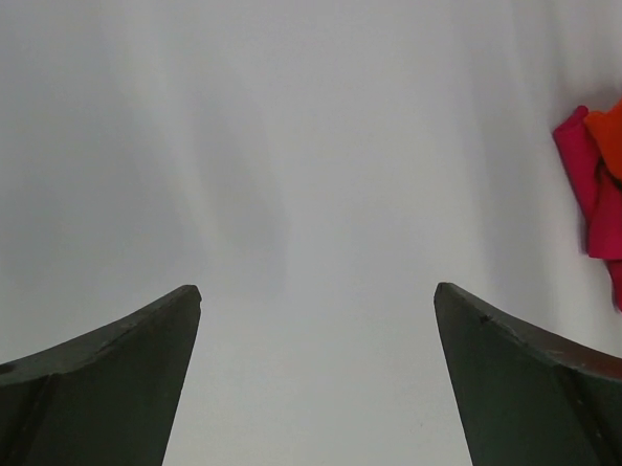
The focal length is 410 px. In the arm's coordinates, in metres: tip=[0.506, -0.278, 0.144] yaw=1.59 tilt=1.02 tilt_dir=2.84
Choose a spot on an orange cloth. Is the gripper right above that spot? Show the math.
Orange cloth: pixel (621, 131)
Spot straight below the gripper: (233, 281)
Offset right in the image ≈ 0.359 m
Offset up in the image ≈ 0.134 m
Image right, in the arm's axes = (cos(yaw), sin(yaw)) = (cos(1.59), sin(1.59)) = (-0.019, 1.000)
Image up, in the arm's axes = (-sin(yaw), cos(yaw)) = (-1.000, -0.019)
Move = offset right × image right + offset up × image up = 0.359 × (-0.019, 1.000) + 0.134 × (-1.000, -0.019) = (-0.141, 0.356) m
Target = tip + move = (0.506, -0.278) + (-0.141, 0.356) = (0.365, 0.078) m
Length of the move = √((-0.141)² + 0.356²) = 0.383 m
Lined up (within 0.02 m)? 0.383 ≥ 0.02, so no
